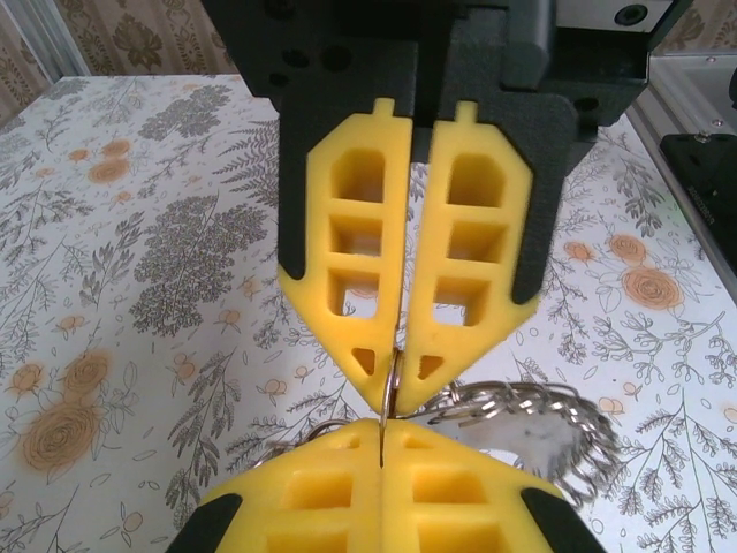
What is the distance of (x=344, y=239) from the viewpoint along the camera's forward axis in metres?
0.099

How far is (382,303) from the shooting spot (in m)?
0.091

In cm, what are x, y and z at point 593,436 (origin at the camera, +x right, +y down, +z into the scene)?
(7.0, 5.0, 14.0)

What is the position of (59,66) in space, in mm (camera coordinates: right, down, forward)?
(-442, -298, 627)

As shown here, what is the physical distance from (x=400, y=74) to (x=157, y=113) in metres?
0.530

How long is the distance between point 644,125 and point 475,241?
1.560 feet

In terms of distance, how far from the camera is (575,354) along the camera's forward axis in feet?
0.943

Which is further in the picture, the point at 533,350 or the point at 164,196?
the point at 164,196

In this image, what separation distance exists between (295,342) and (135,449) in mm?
112

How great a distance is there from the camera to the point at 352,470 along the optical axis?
70 mm

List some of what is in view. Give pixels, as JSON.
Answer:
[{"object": "thin keyring", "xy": [390, 394]}]

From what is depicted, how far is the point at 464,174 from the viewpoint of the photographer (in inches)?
3.57

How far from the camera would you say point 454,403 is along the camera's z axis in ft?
0.398

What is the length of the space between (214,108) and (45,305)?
0.969 feet

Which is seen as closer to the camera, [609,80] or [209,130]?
[609,80]

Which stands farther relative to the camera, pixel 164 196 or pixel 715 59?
pixel 715 59

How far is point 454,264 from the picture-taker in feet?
0.289

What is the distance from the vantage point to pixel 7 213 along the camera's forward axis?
410 millimetres
